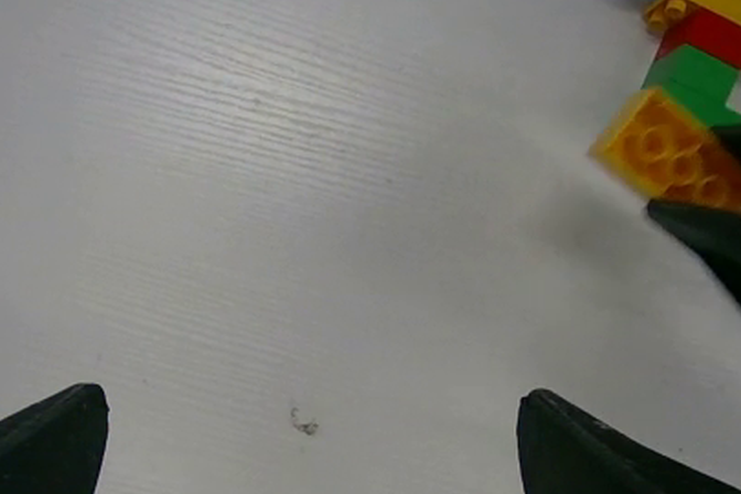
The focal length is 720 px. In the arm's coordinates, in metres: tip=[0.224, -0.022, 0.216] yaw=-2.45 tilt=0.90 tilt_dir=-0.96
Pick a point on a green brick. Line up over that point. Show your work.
Green brick: at (688, 66)
Going straight down, the gripper lands at: (280, 361)
Gap right in the picture ~ 0.192 m
Gap up in the picture ~ 0.141 m
Picture right, in the arm's axes = (cos(yaw), sin(yaw)) = (cos(-2.45), sin(-2.45)) = (-0.770, -0.638)
Picture up, in the arm's axes = (-sin(yaw), cos(yaw)) = (0.638, -0.770)
Move = gap right * picture right + gap up * picture up = 0.192 * (-0.770, -0.638) + 0.141 * (0.638, -0.770) = (-0.058, -0.231) m
Goal = tip + move = (0.224, -0.022) + (-0.058, -0.231) = (0.166, -0.253) m
Distance to move = sqrt((-0.058)**2 + (-0.231)**2) = 0.238 m
Already lined up (within 0.02 m)? 0.238 >= 0.02, so no
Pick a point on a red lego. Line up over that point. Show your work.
Red lego: at (703, 30)
Going straight down, the gripper lands at: (280, 361)
Gap right in the picture ~ 0.199 m
Gap up in the picture ~ 0.159 m
Picture right, in the arm's axes = (cos(yaw), sin(yaw)) = (cos(-2.45), sin(-2.45)) = (-0.770, -0.638)
Picture up, in the arm's axes = (-sin(yaw), cos(yaw)) = (0.638, -0.770)
Move = gap right * picture right + gap up * picture up = 0.199 * (-0.770, -0.638) + 0.159 * (0.638, -0.770) = (-0.052, -0.249) m
Goal = tip + move = (0.224, -0.022) + (-0.052, -0.249) = (0.172, -0.271) m
Distance to move = sqrt((-0.052)**2 + (-0.249)**2) = 0.254 m
Already lined up (within 0.02 m)? 0.254 >= 0.02, so no
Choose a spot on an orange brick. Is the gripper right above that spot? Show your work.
Orange brick: at (655, 145)
Going straight down, the gripper lands at: (280, 361)
Gap right in the picture ~ 0.148 m
Gap up in the picture ~ 0.090 m
Picture right, in the arm's axes = (cos(yaw), sin(yaw)) = (cos(-2.45), sin(-2.45)) = (-0.770, -0.638)
Picture up, in the arm's axes = (-sin(yaw), cos(yaw)) = (0.638, -0.770)
Move = gap right * picture right + gap up * picture up = 0.148 * (-0.770, -0.638) + 0.090 * (0.638, -0.770) = (-0.057, -0.164) m
Goal = tip + move = (0.224, -0.022) + (-0.057, -0.164) = (0.167, -0.186) m
Distance to move = sqrt((-0.057)**2 + (-0.164)**2) = 0.174 m
Lined up (within 0.02 m)? 0.174 >= 0.02, so no
